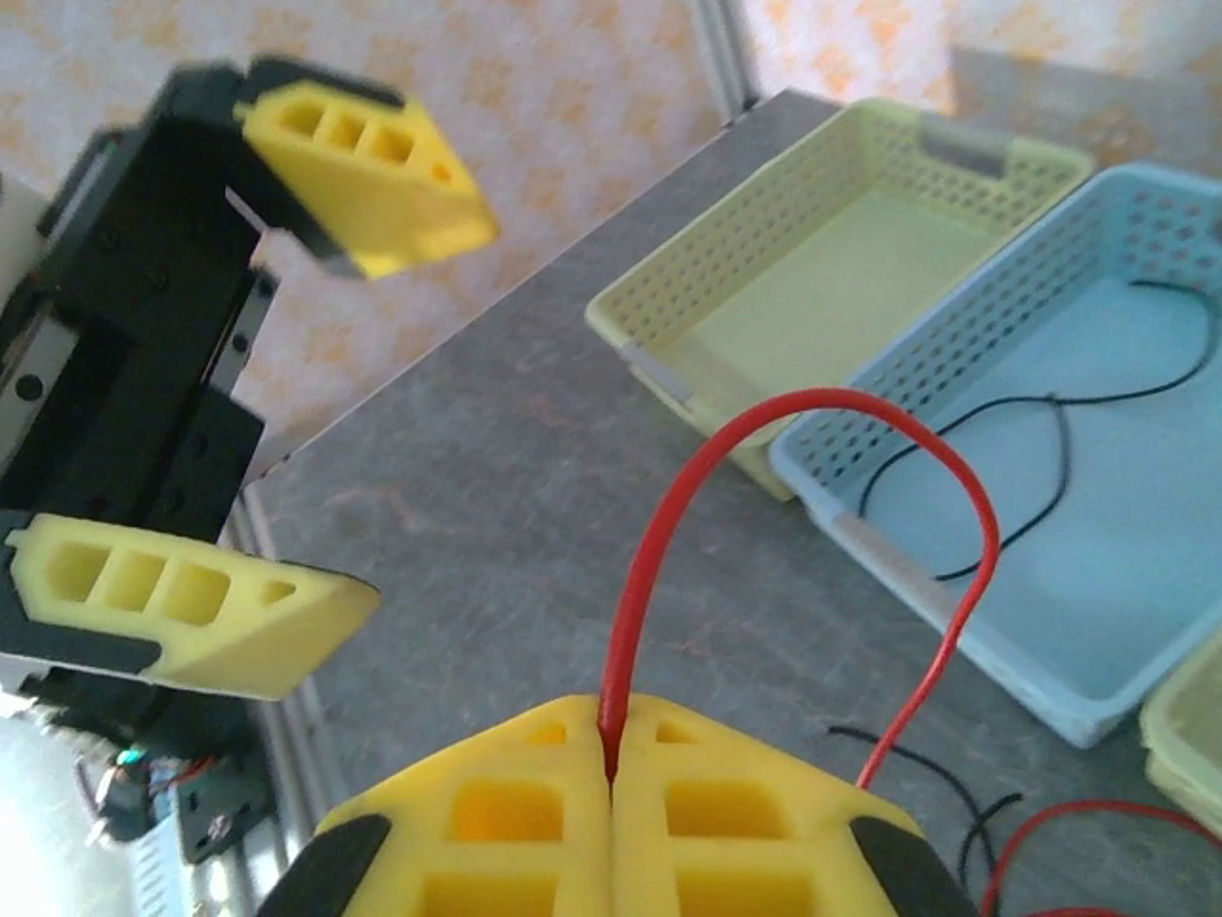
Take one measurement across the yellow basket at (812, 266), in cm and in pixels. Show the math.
Real size ≈ 29.8 cm
Opposite edges: (654, 391), (985, 132)
Apparent size = √((985 - 654)² + (391 - 132)²) = 420 px
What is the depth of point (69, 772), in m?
0.605
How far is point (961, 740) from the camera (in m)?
0.377
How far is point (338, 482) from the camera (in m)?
0.694
